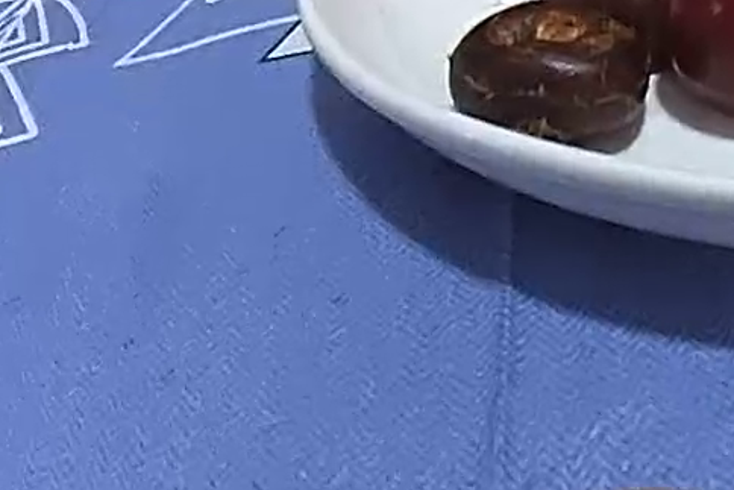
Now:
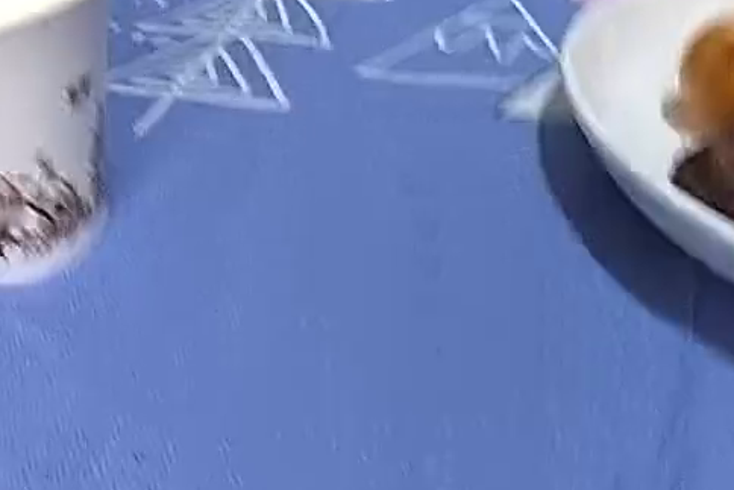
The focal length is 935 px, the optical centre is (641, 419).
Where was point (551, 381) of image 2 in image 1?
[324, 412]
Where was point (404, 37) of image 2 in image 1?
[173, 6]
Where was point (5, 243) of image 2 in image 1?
out of view
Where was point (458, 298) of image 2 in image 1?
[209, 323]
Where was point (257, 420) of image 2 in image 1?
out of view
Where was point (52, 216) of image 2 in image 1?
out of view
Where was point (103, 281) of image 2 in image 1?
out of view
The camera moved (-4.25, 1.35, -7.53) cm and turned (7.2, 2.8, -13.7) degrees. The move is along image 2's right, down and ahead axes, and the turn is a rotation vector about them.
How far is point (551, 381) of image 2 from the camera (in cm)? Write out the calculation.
Same point in image 1: (324, 412)
Lens distortion: too large to triangulate
Depth by eye ≈ 23.3 cm
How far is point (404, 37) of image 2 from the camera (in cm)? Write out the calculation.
Same point in image 1: (173, 6)
Lens distortion: too large to triangulate
Depth by eye ≈ 35.4 cm
